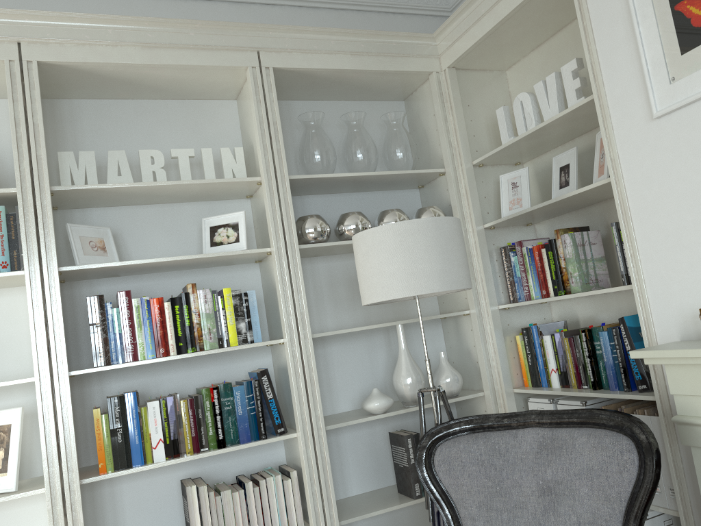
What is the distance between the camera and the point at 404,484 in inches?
113

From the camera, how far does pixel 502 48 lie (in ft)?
9.80

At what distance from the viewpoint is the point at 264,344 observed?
263 centimetres

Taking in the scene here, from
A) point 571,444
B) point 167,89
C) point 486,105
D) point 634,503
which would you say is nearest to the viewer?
point 634,503

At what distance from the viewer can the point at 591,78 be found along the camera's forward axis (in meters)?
2.24

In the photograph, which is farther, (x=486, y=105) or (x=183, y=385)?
(x=486, y=105)

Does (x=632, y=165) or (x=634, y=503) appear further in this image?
(x=632, y=165)

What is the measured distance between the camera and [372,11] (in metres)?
3.50

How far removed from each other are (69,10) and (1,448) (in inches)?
77.9

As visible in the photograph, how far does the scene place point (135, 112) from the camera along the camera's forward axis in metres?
2.91

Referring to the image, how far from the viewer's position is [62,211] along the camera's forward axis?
2719mm

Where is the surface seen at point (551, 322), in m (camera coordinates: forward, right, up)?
(3.12, 1.03, -0.30)

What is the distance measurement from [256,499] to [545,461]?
124 centimetres

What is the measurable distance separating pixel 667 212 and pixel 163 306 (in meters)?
1.94

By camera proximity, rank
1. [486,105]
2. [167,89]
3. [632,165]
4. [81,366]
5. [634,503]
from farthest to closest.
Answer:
[486,105] > [167,89] > [81,366] > [632,165] > [634,503]

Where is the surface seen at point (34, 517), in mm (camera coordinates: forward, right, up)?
(2495, -1298, -1045)

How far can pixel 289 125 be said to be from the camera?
10.5 feet

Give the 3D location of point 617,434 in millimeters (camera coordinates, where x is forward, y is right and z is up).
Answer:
(1816, 799, -513)

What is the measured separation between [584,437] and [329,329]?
150 cm

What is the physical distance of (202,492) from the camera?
2.44 m

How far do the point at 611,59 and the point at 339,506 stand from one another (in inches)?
87.6

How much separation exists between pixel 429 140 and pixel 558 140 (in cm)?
70

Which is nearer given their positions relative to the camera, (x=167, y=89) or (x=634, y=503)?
(x=634, y=503)
